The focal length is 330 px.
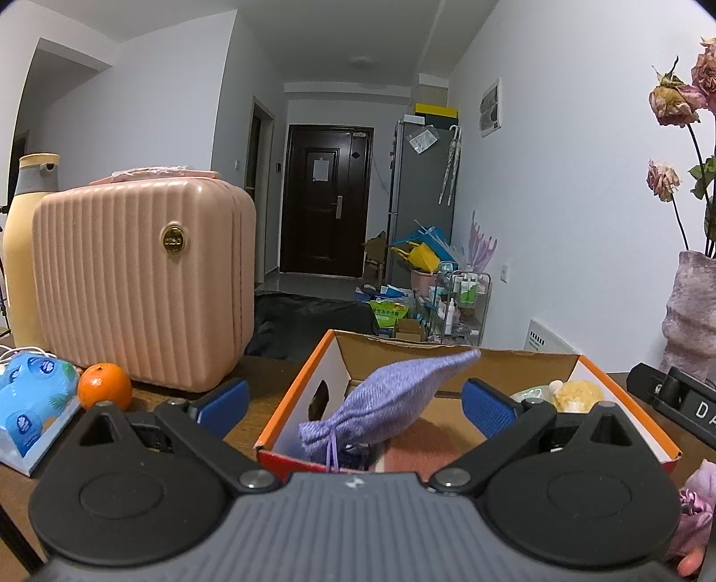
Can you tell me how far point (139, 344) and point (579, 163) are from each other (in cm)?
137.5

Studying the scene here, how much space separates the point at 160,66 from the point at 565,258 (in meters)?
3.23

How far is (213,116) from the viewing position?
216.1cm

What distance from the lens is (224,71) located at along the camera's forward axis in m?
2.09

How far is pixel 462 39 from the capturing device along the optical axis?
2.12 m

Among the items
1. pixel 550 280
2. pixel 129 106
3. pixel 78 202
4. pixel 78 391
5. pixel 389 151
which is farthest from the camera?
pixel 389 151

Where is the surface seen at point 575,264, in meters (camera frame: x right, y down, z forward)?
(0.804, -0.127, 1.038)

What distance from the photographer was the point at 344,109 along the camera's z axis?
4.11 metres

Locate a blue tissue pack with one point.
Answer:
(31,403)

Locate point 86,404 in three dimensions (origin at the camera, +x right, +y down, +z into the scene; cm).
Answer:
(-26.9, 10.5, 24.1)

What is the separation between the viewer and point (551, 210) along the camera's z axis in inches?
47.78

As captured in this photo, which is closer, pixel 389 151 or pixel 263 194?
pixel 263 194

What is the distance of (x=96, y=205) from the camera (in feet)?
0.88

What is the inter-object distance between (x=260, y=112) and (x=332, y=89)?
3.976 ft

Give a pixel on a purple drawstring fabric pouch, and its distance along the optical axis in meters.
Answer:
(394,399), 0.200 meters

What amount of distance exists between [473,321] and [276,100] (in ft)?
11.66

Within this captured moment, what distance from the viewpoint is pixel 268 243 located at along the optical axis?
4158 mm

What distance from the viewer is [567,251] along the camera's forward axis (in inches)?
42.77

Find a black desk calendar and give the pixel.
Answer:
(676, 399)

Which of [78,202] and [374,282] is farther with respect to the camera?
[374,282]

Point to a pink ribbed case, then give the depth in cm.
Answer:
(143, 278), 29.1 cm
